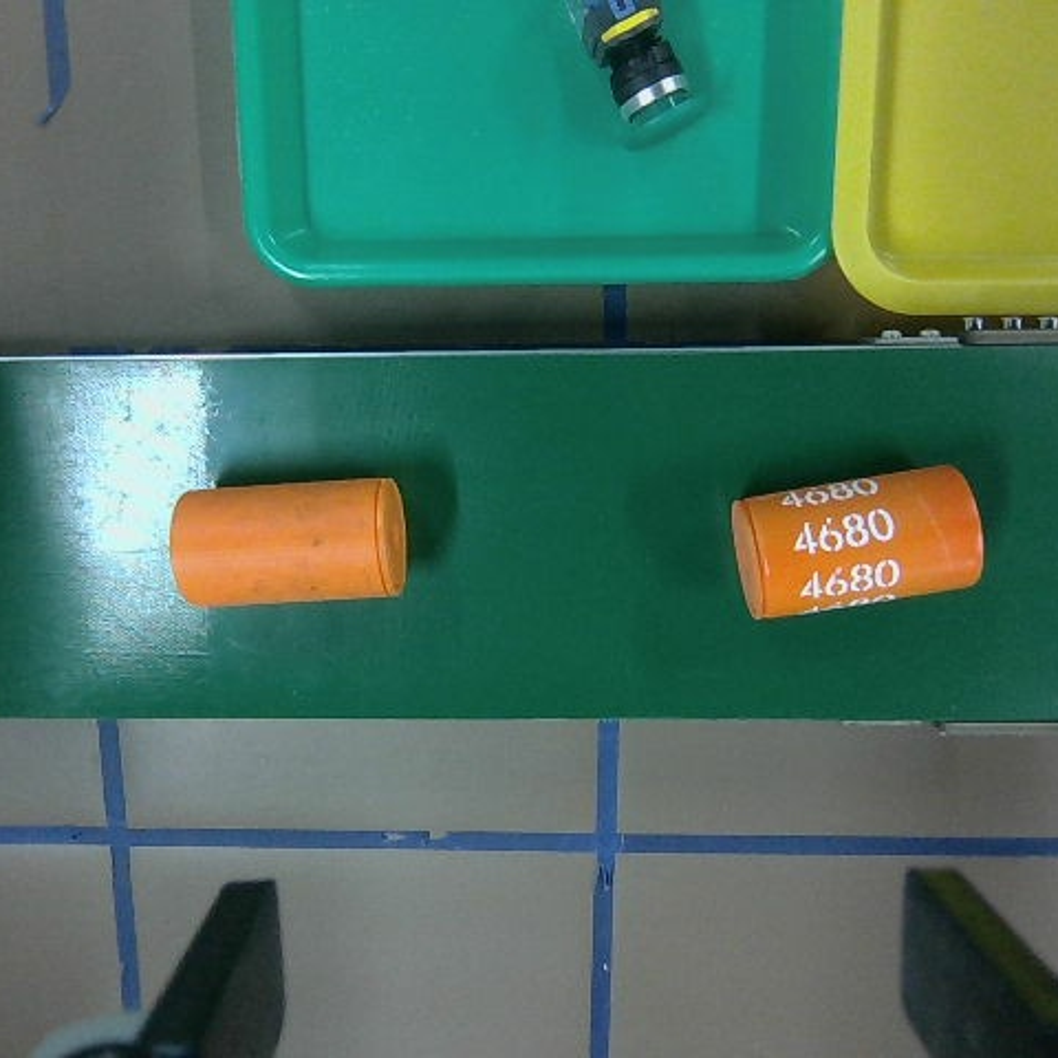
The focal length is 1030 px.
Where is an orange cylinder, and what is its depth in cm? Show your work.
Position in the image: (884, 538)
Endpoints: (740, 562), (979, 522)
Size in pixels = √((979 - 740)² + (562 - 522)²) = 242 px
Real size ≈ 8.8 cm
Depth = focal length · real size / size in pixels = 1030 · 8.8 / 242 = 37.5 cm
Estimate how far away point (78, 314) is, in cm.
46.9
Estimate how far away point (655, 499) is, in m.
0.406
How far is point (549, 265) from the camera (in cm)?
43.3
